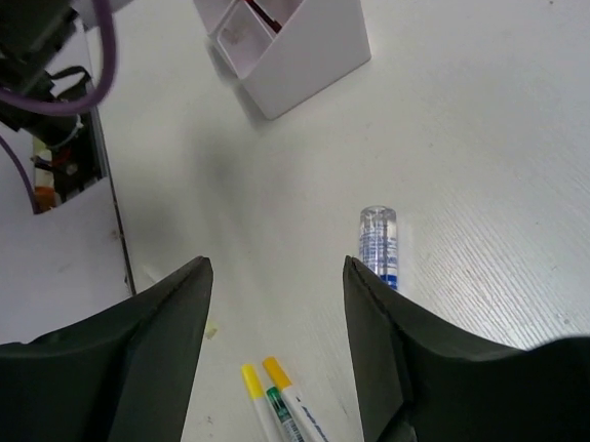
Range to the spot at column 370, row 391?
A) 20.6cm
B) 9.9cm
B
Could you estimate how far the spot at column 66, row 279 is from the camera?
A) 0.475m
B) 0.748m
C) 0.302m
A
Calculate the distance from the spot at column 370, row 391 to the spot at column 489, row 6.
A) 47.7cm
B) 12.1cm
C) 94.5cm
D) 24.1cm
A
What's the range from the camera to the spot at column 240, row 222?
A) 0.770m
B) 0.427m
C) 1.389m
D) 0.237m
B
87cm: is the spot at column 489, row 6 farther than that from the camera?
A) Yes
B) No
B
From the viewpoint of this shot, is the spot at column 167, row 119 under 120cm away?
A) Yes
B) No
A
